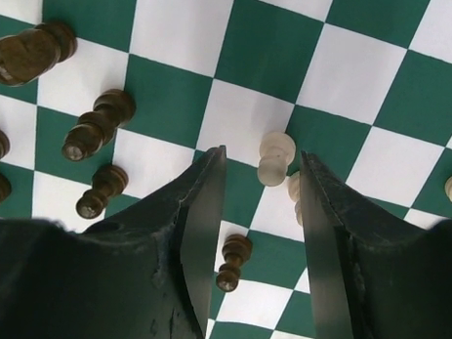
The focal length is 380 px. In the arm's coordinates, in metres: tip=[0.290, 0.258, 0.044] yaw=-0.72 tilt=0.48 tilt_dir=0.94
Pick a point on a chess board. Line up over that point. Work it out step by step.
Chess board: pixel (360, 18)
Where the gripper would land: (261, 151)
Gap right in the image ≈ 0.038 m
Gap up in the image ≈ 0.052 m
Image right, in the arm's axes = (cos(yaw), sin(yaw)) = (cos(-0.72), sin(-0.72)) = (0.752, -0.659)
Image up, in the arm's axes = (-sin(yaw), cos(yaw)) = (0.659, 0.752)
Move = gap right × image right + gap up × image up = 0.038 × (0.752, -0.659) + 0.052 × (0.659, 0.752) = (0.063, 0.014) m
New position = tip + move = (0.290, 0.258) + (0.063, 0.014) = (0.353, 0.272) m
Length of the move = √(0.063² + 0.014²) = 0.065 m
Lined up to begin with (within 0.02 m)? 0.065 ≥ 0.02, so no
